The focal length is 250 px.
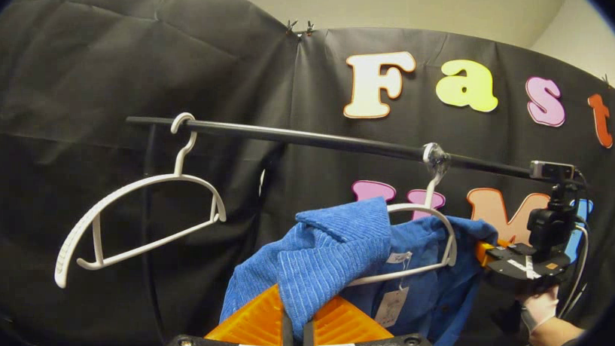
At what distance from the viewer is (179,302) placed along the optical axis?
614 millimetres

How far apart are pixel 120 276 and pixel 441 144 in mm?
1063

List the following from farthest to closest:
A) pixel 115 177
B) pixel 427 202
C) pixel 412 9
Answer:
pixel 412 9, pixel 115 177, pixel 427 202

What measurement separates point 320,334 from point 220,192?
0.76 m

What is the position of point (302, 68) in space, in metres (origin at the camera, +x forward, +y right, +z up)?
(1.045, -0.021, 0.564)

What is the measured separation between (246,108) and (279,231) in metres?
0.56

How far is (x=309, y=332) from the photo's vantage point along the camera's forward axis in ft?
0.27

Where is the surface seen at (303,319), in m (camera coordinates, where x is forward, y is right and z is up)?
(0.092, -0.001, -0.076)

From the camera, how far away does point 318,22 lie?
106.3cm

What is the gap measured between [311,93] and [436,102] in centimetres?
52.2

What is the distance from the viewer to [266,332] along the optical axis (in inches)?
3.17

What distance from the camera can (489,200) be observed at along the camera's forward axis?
0.56 meters

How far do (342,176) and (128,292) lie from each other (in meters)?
0.84

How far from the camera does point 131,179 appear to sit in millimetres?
479

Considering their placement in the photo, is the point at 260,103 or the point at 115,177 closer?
the point at 115,177

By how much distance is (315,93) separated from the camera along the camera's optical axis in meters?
0.98

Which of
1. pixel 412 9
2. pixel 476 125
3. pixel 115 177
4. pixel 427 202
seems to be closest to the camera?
pixel 427 202

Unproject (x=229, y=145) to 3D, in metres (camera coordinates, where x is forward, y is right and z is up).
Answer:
(0.799, -0.269, 0.110)

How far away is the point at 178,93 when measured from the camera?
0.58 meters

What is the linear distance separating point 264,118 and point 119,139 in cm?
58.2

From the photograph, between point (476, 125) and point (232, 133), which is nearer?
point (232, 133)

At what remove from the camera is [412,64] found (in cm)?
76.8
